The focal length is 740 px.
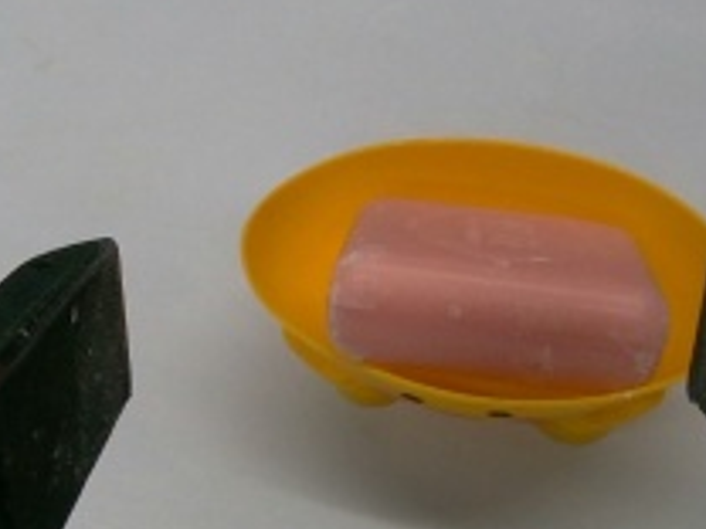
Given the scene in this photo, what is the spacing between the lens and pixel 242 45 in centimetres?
31.9

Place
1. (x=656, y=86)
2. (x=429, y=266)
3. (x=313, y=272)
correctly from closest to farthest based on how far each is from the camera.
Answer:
(x=429, y=266), (x=313, y=272), (x=656, y=86)

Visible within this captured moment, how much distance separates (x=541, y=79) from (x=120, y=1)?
19.9cm

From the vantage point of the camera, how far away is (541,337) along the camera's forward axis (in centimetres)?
16.4

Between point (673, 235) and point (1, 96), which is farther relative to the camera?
point (1, 96)

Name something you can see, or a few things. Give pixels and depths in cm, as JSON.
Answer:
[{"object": "orange soap dish", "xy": [300, 256], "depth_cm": 21.2}]

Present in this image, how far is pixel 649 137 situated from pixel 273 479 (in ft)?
0.583

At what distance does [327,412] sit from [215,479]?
0.040 meters

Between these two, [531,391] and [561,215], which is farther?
[561,215]

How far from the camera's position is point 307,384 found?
0.779ft

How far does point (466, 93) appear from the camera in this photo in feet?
0.946

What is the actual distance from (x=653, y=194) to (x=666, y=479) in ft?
0.266

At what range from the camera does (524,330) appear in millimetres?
164

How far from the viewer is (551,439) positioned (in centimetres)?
21.8

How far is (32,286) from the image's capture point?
0.267ft

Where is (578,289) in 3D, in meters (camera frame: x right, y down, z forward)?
(0.050, 0.006, 0.163)

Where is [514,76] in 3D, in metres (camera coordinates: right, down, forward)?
(0.063, -0.074, 0.289)

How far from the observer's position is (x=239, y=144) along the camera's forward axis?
0.292 m
